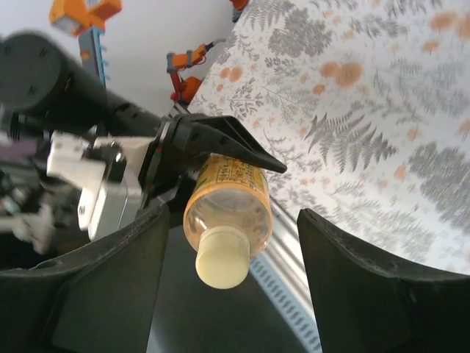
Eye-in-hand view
- Hey, how wide's the pale yellowish cap?
(1) 1.7 cm (2) 2.9 cm
- 2
- Depth to the pale yellowish cap, please.
(1) 25.9 cm (2) 15.4 cm
- 2
